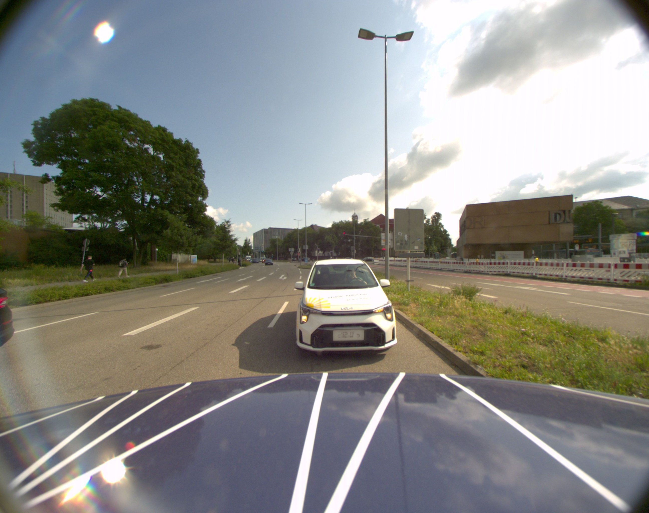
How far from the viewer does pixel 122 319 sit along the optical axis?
692cm

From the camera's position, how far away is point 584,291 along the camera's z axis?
1009 cm

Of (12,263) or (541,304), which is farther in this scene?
(12,263)

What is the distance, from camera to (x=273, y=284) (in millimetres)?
14875

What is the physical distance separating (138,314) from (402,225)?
9561mm

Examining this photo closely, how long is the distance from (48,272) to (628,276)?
4083 cm

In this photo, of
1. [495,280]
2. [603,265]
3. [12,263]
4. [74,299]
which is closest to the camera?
[74,299]

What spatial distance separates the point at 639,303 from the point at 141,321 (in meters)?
15.8

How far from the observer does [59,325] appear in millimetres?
6515

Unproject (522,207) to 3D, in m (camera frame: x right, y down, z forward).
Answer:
(21.37, -5.56, 24.76)

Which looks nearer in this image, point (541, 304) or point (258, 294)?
point (541, 304)

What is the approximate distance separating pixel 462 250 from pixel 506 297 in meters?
28.9

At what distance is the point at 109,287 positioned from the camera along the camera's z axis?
11807mm

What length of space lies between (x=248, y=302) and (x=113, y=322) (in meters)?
3.89

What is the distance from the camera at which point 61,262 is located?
84.8 feet

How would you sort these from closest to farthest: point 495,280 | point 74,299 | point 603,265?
point 74,299 < point 603,265 < point 495,280

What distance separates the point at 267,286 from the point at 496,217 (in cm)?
2658

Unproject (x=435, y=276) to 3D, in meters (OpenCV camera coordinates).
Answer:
(8.80, 1.44, 18.29)

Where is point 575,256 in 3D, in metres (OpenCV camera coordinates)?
(24.09, -0.28, 21.98)

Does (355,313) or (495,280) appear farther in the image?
(495,280)

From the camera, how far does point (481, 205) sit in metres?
26.4

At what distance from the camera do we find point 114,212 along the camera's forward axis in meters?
25.8

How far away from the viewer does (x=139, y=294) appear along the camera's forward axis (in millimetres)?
12134
